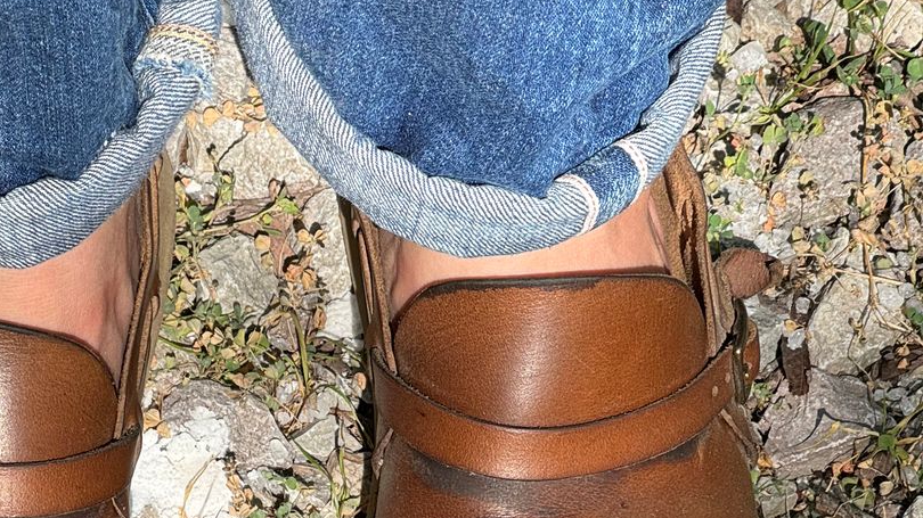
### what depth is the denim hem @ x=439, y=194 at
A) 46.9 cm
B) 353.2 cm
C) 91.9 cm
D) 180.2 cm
A

